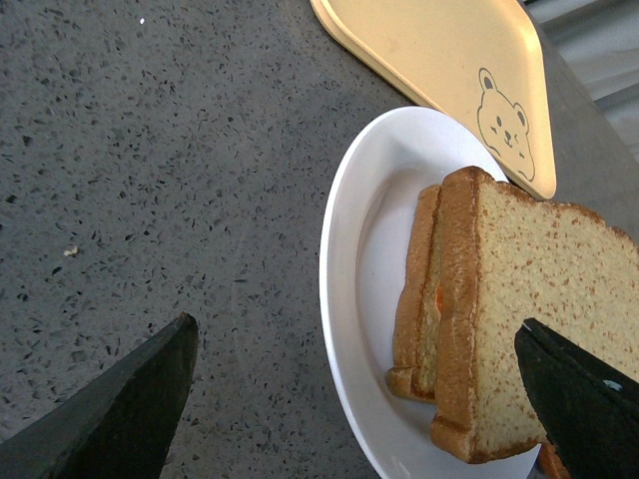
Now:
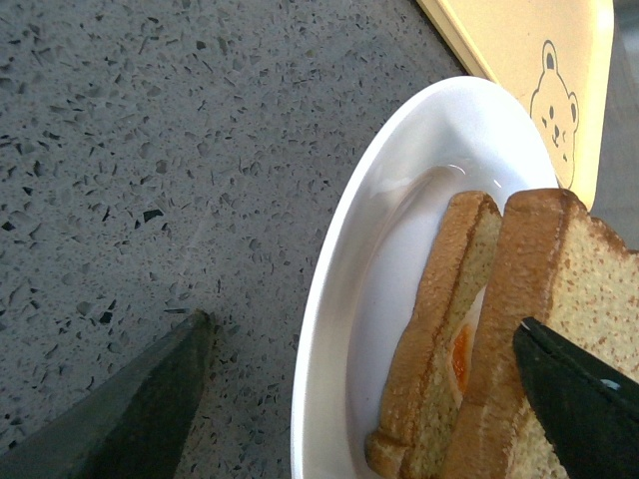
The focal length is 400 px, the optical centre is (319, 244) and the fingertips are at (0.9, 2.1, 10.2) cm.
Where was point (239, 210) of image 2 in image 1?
[268, 216]
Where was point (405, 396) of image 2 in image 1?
[407, 335]
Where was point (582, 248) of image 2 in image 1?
[495, 202]
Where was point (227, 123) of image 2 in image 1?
[252, 162]
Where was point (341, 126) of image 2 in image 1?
[327, 155]
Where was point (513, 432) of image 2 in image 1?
[471, 325]
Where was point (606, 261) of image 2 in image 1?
[517, 209]
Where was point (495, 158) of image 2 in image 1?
[442, 159]
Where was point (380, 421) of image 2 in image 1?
[394, 360]
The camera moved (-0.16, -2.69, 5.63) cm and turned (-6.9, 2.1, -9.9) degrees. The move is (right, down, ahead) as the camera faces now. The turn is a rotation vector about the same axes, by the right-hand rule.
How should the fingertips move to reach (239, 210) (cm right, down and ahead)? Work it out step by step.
Same point in image 1: (268, 216)
Lens distortion: small
Corrected for the turn = (268, 216) rotated by (6.9, -2.1, 9.9) degrees = (262, 157)
Parallax in y = 157 - 210 = -53 px
Pixels from centre = 157 - 244 = -87 px
Depth = (focal length * move down - pixels from centre * move ahead) / parallax = (400 * (-2.69) - (-87) * 5.63) / (-53) = (-1076 - (-489.81)) / (-53) = -586.19 / (-53) = 11.1 cm
Right of the camera = (x - centre x) * depth / focal length = (239 - 319) * 11.1 / 400 = -2.2 cm
Down from the camera = (y - centre y) * depth / focal length = (210 - 244) * 11.1 / 400 = -0.9 cm
From the fingertips = (right, down, depth) - fingertips = (-2.2, -0.9, 11.1) - (0.9, 2.1, 10.2) = (-3.1, -3.0, 0.9) cm
Would the fingertips close on that exact spot? no
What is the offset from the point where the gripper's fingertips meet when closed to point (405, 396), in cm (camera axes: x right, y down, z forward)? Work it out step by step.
Same point in image 1: (407, 335)
Lens distortion: small
Corrected for the turn = (407, 335) rotated by (6.9, -2.1, 9.9) degrees = (378, 297)
Parallax in y = 297 - 396 = -99 px
Pixels from centre = 297 - 244 = 53 px
Depth = (focal length * move down - pixels from centre * move ahead) / parallax = (400 * (-2.69) - 53 * 5.63) / (-99) = (-1076 - 298.39) / (-99) = -1374.39 / (-99) = 13.9 cm
Right of the camera = (x - centre x) * depth / focal length = (405 - 319) * 13.9 / 400 = 3.0 cm
Down from the camera = (y - centre y) * depth / focal length = (396 - 244) * 13.9 / 400 = 5.3 cm
From the fingertips = (right, down, depth) - fingertips = (3.0, 5.3, 13.9) - (0.9, 2.1, 10.2) = (2.1, 3.2, 3.7) cm
Would the fingertips close on that exact spot? no
